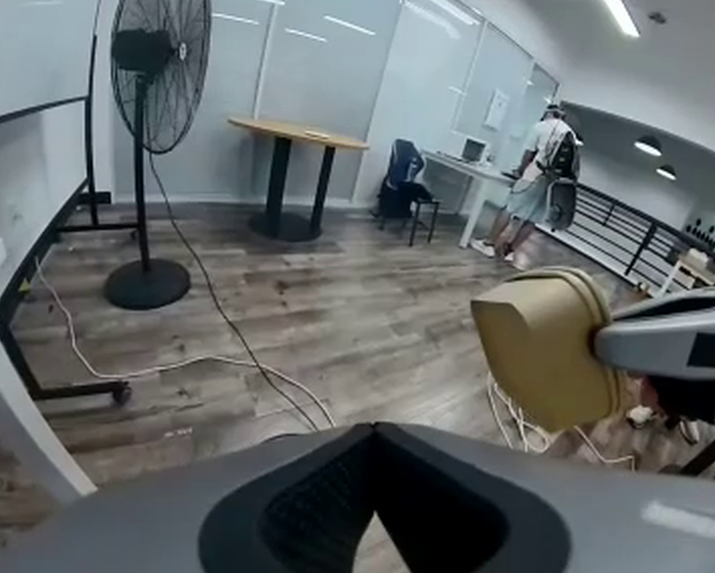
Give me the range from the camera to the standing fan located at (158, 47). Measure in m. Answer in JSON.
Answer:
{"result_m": 0.81}
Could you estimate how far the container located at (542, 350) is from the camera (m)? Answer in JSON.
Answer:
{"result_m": 0.17}
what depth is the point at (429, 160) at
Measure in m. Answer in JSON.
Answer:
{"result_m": 3.42}
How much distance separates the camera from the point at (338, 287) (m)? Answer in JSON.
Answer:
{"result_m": 1.75}
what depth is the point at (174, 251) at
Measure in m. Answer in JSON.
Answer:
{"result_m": 1.67}
